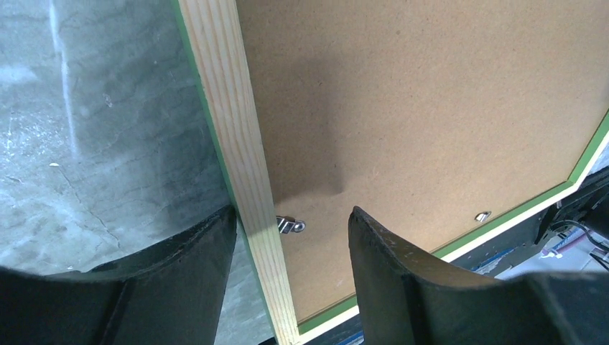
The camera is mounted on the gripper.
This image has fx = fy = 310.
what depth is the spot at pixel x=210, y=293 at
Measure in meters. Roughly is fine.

About 0.11 meters

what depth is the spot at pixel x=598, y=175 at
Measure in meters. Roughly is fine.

About 0.38 meters

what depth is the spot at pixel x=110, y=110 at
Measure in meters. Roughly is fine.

About 0.10 meters

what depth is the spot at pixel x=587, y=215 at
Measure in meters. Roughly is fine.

About 0.41 meters

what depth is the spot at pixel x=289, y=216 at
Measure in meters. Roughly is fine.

About 0.16 meters

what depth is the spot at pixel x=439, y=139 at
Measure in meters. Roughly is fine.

About 0.18 meters

